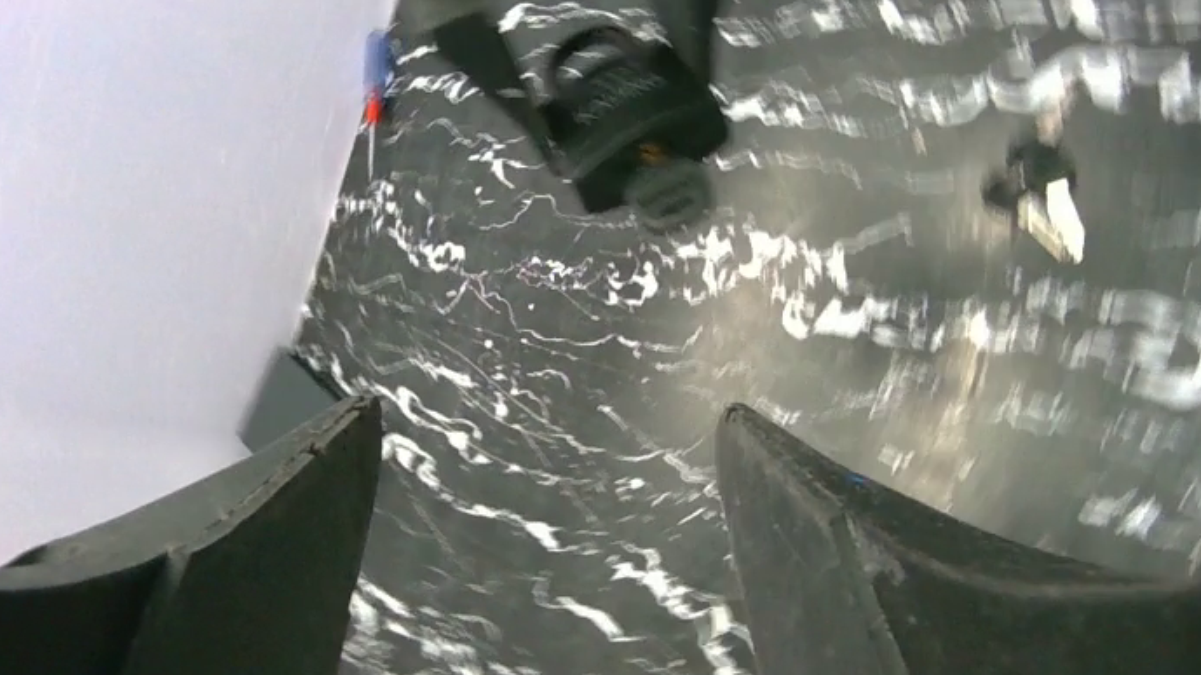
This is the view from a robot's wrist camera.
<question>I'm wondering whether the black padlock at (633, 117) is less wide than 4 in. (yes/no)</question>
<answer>Yes</answer>
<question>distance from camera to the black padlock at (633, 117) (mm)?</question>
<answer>Roughly 247 mm from the viewpoint.</answer>
